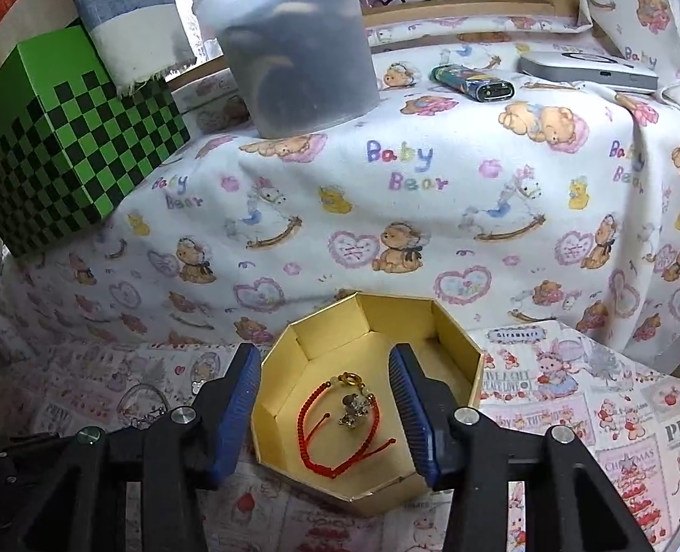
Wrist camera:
Q: From the camera, how far is the green checkered box at <64, 153>? Tell me briefly.
A: The camera is 13.6 centimetres from the green checkered box at <64, 153>.
Q: What's the distance from my viewpoint to the plastic tub at <293, 39>? Tell me briefly.
A: I'd say 13.2 centimetres.
Q: Which object, the gold octagonal box at <456, 339> or the lighter at <473, 83>, has more distance to the camera? Tell me briefly.
A: That would be the gold octagonal box.
Q: How far apart, point to point, are the small metal charm at <353, 407> and the plastic tub at <293, 39>? Tell me briefly.
A: ~20.5 centimetres
Q: Estimate the camera's range to the small metal charm at <353, 407>. Tell me briefly.
A: It's about 19.1 centimetres away.
Q: How far apart, point to point, are the green checkered box at <64, 153> and the gold octagonal box at <456, 339>? Tell me briefly.
A: Somewhere around 25.2 centimetres.
Q: Please tell me the depth of the raised bear-print ledge at <407, 224> as seen from the camera. Tell me briefly.
A: I'd estimate 17.3 centimetres.
